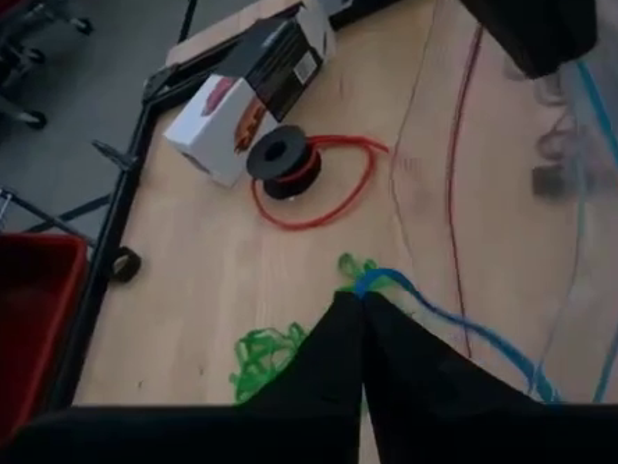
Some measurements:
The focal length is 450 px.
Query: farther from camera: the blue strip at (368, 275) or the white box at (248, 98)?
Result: white box
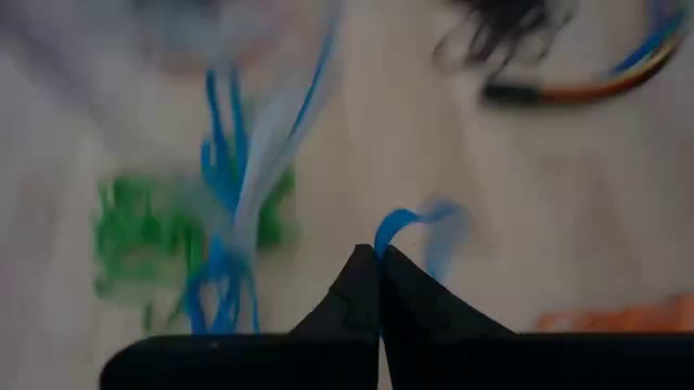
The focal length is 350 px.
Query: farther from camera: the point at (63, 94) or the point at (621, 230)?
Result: point at (63, 94)
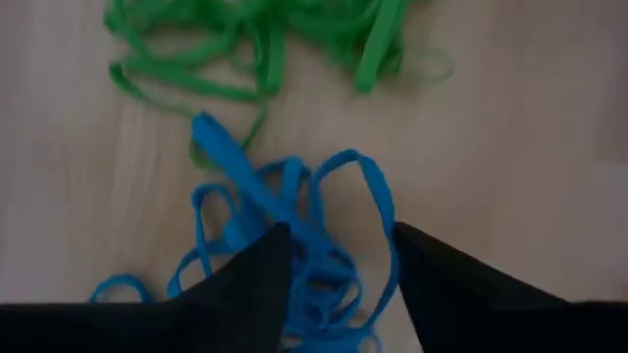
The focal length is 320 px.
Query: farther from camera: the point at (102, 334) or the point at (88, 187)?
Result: point at (88, 187)
